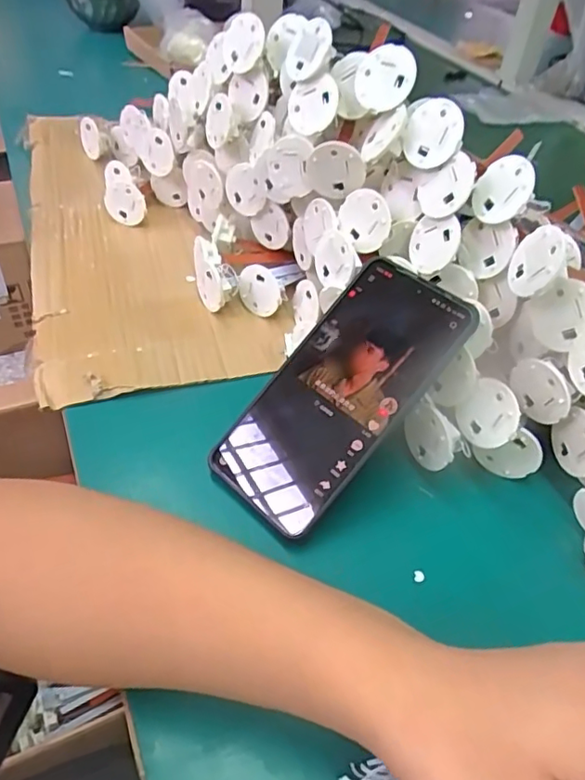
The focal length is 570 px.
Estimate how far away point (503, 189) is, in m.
0.327
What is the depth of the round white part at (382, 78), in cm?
35.7
